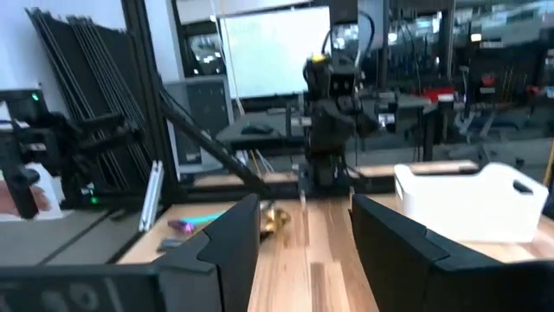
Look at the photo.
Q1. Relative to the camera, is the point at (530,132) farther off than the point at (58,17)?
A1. Yes.

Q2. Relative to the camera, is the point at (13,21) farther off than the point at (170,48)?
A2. No.

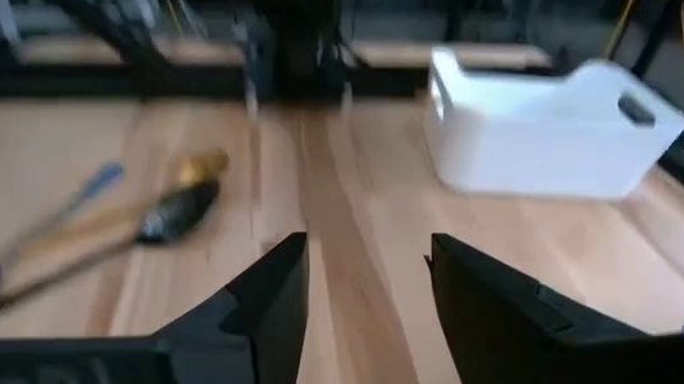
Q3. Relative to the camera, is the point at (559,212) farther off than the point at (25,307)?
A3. Yes.

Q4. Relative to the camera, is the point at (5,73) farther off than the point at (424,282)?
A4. Yes.

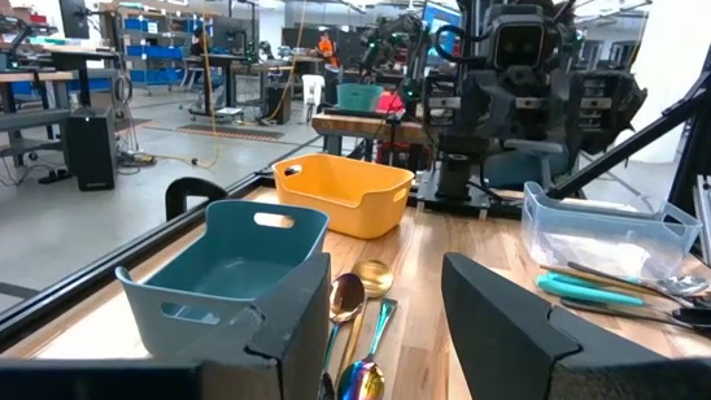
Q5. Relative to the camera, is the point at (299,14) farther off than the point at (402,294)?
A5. Yes.

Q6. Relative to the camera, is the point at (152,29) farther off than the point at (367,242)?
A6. Yes.

